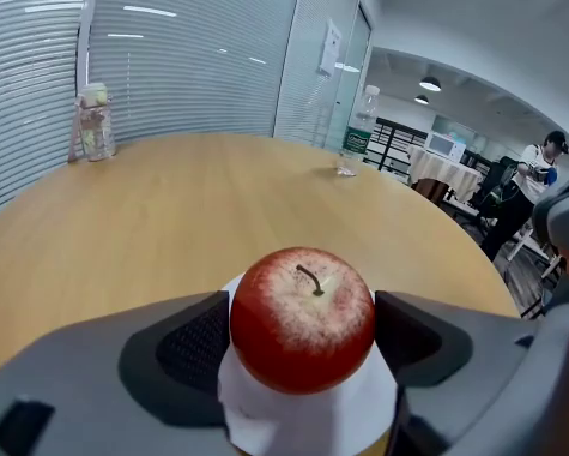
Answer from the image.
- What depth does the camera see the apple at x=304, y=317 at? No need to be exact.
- It's about 8 centimeters away.
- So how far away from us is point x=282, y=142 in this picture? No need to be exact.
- Roughly 61 centimeters.
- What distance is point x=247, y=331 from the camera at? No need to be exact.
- The camera is 8 centimeters from point x=247, y=331.
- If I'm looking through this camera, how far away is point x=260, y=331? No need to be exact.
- Approximately 8 centimeters.
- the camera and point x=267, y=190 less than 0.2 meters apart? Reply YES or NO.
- NO
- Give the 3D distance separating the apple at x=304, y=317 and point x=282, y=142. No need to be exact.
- ~64 centimeters
